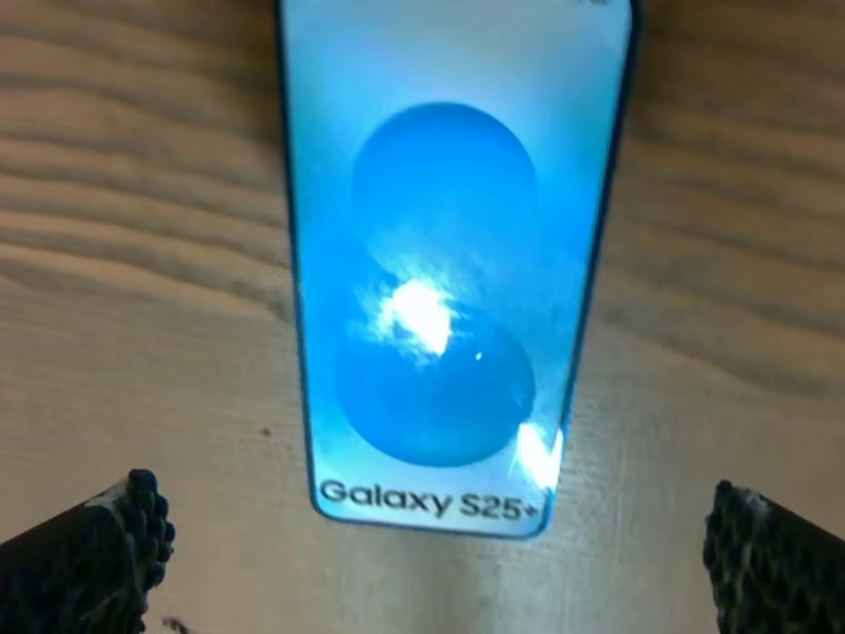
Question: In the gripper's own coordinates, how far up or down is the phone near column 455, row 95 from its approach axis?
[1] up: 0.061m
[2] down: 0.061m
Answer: [1] up: 0.061m

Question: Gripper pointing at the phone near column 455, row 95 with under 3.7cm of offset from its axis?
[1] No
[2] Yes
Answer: [1] No

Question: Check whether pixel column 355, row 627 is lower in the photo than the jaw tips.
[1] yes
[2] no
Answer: [1] yes

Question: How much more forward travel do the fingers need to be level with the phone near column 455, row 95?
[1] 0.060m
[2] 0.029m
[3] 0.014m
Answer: [1] 0.060m

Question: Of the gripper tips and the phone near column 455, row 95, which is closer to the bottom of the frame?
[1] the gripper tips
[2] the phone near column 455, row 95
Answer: [1] the gripper tips

